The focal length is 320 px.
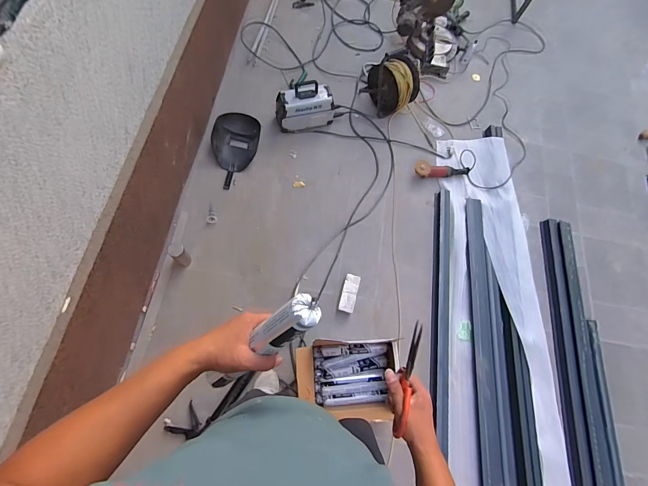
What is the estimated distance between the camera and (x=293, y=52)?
6.563 ft

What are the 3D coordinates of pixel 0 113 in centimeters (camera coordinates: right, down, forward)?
(-65.9, -26.4, 65.6)

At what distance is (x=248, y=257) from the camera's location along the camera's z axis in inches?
61.50

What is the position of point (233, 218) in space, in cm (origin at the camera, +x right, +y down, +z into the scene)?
(-45.4, -12.4, 161.4)

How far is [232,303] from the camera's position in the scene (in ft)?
4.971

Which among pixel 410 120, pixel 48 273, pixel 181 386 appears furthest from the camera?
pixel 410 120

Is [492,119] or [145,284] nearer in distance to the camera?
[145,284]

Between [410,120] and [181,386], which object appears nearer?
[181,386]

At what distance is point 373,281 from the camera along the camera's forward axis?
161.0 cm

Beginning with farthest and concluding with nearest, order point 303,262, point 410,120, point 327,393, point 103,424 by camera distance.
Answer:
point 410,120
point 303,262
point 327,393
point 103,424

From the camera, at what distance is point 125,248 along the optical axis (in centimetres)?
116.1

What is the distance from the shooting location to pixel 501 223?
172.5 centimetres

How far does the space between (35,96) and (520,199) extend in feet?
7.099

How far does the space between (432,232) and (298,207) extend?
0.730 m

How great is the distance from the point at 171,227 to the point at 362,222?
0.955m

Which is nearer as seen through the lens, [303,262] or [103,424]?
[103,424]

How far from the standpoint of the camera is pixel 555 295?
5.481 ft

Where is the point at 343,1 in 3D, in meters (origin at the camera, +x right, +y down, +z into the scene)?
(0.137, -1.664, 2.223)

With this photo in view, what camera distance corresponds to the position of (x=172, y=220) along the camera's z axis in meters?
1.565

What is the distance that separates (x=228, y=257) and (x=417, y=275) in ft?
3.095

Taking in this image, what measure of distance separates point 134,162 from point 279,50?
51.09 inches

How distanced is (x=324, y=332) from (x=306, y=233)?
502 mm

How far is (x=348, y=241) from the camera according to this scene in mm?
1669
